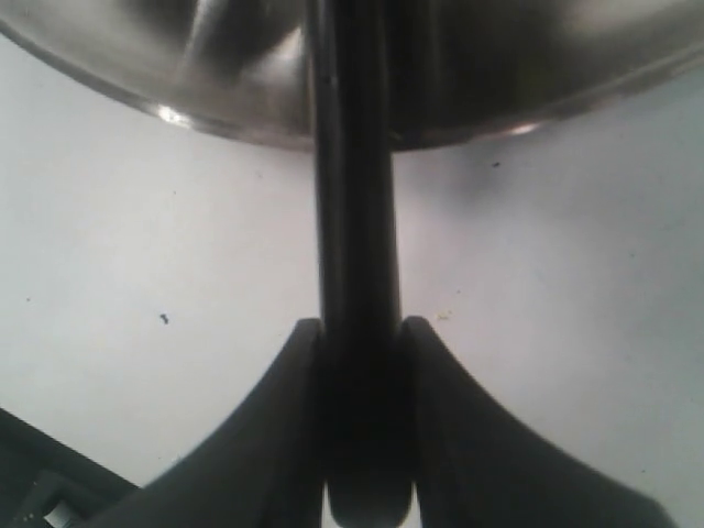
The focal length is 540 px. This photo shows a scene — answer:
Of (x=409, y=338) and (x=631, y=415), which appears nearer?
(x=409, y=338)

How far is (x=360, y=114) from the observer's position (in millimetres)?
98

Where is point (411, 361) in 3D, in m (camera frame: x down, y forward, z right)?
(0.021, 0.094, 0.011)

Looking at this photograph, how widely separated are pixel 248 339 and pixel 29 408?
0.094m

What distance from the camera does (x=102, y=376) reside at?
176 millimetres

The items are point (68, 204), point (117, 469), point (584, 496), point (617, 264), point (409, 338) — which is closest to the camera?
point (584, 496)

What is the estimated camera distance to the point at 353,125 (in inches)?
3.84

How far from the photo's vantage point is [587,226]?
0.122 meters

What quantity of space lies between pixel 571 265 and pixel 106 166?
123 millimetres

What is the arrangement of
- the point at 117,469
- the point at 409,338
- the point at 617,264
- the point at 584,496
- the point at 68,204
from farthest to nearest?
the point at 117,469
the point at 68,204
the point at 617,264
the point at 409,338
the point at 584,496

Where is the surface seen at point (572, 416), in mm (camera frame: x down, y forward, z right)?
(44, 139, 56)

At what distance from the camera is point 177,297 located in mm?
158

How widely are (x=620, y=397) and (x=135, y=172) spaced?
0.137 meters

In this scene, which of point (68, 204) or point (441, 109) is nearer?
point (441, 109)

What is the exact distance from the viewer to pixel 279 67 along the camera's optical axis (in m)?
0.118

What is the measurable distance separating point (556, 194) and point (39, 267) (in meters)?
0.150

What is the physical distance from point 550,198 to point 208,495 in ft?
0.309

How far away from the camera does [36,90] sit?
0.147 m

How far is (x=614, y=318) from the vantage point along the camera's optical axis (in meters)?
0.128

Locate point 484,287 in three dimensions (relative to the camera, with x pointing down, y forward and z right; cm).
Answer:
(1.1, 13.3, 3.3)

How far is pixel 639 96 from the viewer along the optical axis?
0.111 metres

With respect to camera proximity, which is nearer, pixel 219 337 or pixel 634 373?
pixel 634 373

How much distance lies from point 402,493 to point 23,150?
13.6 centimetres
